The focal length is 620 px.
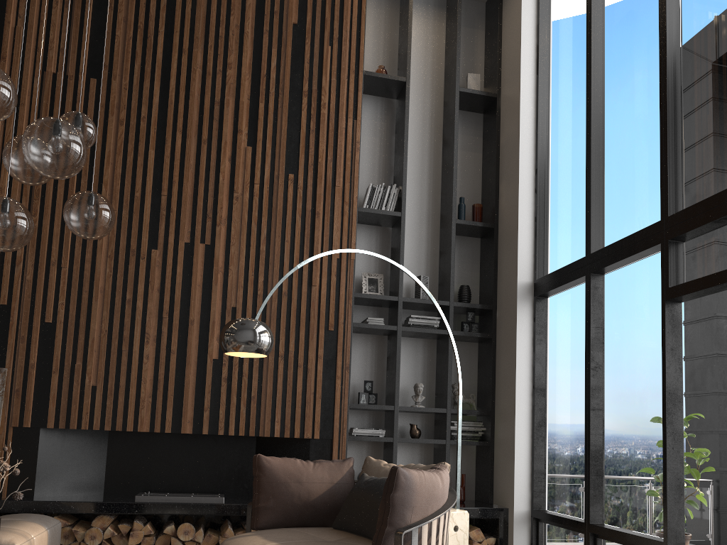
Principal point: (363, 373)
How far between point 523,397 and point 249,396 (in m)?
2.41

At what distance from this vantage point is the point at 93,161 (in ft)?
16.9

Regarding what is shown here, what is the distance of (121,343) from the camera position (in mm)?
5081

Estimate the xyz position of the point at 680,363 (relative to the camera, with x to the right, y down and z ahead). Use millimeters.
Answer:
(2011, -63, 3942)

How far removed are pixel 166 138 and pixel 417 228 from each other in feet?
8.17

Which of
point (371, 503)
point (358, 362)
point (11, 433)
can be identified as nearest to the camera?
point (371, 503)

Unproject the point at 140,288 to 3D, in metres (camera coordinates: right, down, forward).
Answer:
(-1.84, -0.70, 5.12)

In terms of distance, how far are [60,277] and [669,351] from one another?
180 inches

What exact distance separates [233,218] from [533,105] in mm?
3009

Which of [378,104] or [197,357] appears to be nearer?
[197,357]

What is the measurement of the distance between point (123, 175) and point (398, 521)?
3805 mm

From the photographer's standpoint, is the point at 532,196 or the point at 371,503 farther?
the point at 532,196

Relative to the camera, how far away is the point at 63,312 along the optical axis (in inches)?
196

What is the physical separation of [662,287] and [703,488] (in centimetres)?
362

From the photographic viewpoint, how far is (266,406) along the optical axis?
17.3ft

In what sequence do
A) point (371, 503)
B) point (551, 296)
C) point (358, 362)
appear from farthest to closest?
1. point (358, 362)
2. point (551, 296)
3. point (371, 503)

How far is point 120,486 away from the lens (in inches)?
212

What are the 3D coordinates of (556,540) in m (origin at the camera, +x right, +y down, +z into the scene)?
(1.61, 1.39, 5.19)

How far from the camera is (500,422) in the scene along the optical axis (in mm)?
5801

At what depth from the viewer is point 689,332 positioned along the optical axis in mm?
7175

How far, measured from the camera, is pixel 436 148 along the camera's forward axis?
641 cm

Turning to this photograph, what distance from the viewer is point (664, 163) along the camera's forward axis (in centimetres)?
404

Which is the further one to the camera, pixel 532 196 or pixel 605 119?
pixel 532 196
